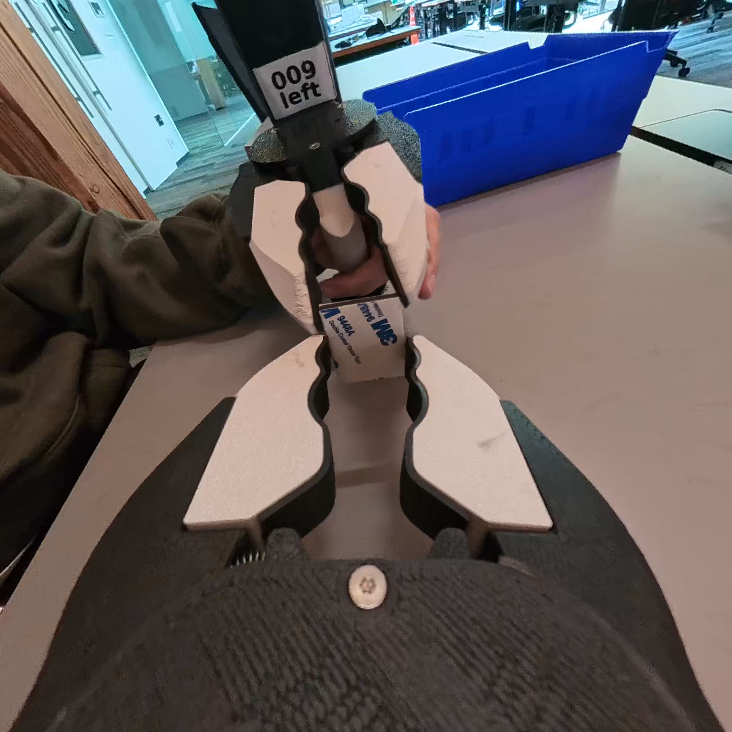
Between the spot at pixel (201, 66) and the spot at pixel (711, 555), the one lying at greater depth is the spot at pixel (201, 66).
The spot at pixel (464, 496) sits 6.8 cm from the camera.
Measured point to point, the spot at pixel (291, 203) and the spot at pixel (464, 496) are 14.0 cm apart.
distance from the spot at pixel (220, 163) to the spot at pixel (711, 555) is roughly 499.0 cm
